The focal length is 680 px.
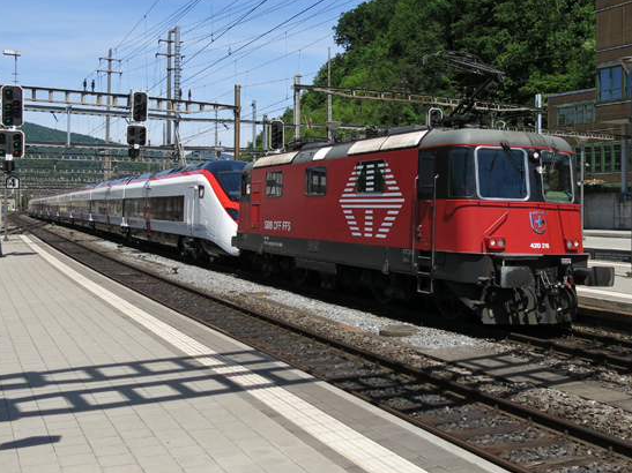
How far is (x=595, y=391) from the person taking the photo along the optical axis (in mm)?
7790

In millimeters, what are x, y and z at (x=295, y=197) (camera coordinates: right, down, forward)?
(-486, -905, 15982)

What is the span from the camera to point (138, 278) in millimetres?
18837

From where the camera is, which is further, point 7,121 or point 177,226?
point 177,226

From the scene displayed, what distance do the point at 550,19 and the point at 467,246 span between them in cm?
5325

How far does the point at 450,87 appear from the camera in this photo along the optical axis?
5710 cm

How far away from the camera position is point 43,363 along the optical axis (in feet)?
26.9

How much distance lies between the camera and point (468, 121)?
12.1m

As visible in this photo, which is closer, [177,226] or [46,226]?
[177,226]

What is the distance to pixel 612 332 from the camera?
462 inches

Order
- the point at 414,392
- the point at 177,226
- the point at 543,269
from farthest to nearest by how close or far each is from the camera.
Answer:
the point at 177,226, the point at 543,269, the point at 414,392

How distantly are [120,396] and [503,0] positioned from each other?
2439 inches

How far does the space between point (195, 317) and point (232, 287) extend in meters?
5.18

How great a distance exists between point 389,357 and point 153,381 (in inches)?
131

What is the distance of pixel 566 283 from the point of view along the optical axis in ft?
35.9

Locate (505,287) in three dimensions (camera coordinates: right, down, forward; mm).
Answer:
(2864, 776, 10403)

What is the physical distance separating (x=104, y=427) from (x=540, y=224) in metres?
7.69

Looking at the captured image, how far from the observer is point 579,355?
31.2 ft

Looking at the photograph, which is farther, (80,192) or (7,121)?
(80,192)

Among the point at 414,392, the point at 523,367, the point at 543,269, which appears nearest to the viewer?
the point at 414,392

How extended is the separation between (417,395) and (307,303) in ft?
23.3

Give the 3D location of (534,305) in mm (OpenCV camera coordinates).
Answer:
(3372, 1061, 10641)

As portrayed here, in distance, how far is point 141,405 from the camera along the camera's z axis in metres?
6.50
